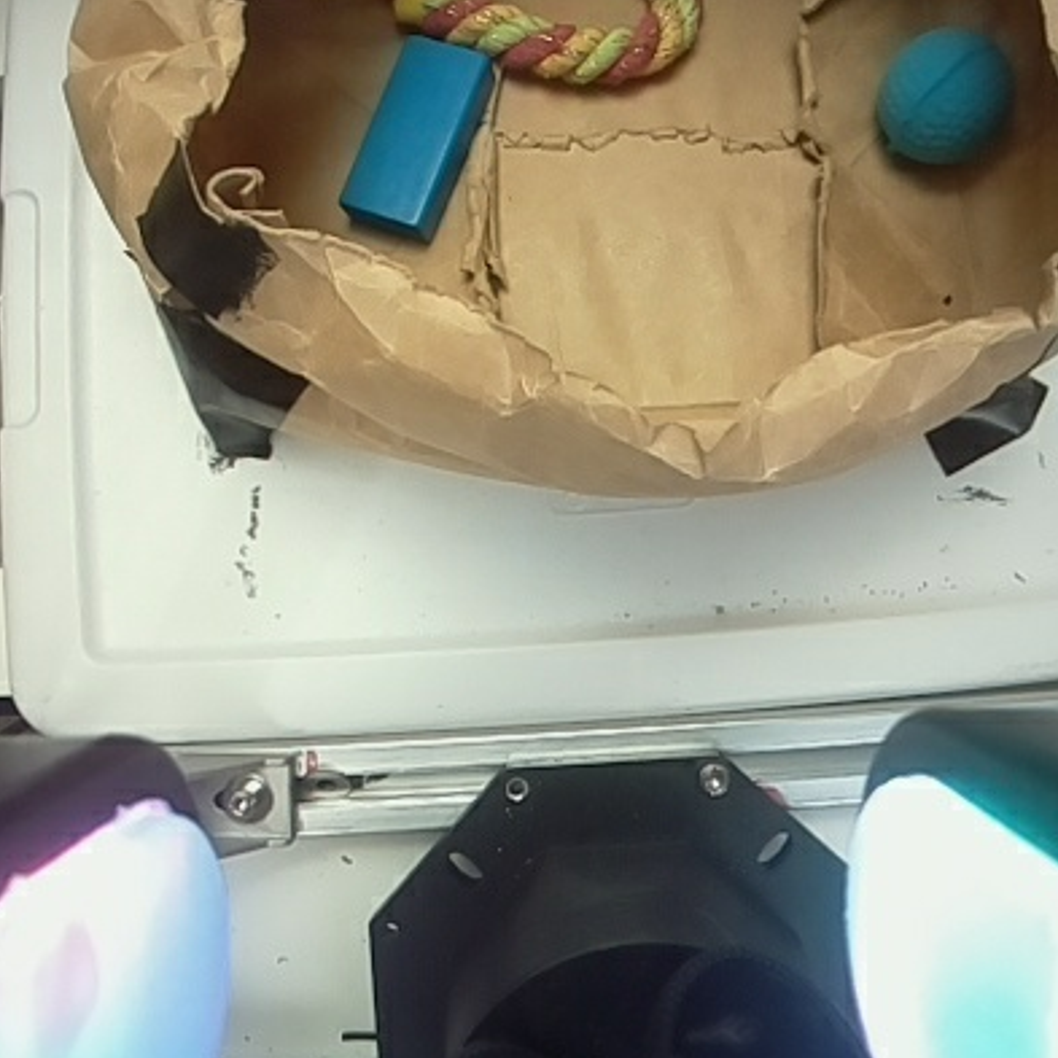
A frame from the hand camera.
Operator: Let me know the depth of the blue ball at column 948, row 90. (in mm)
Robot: About 255 millimeters.
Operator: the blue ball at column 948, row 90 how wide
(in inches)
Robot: About 1.5 inches.
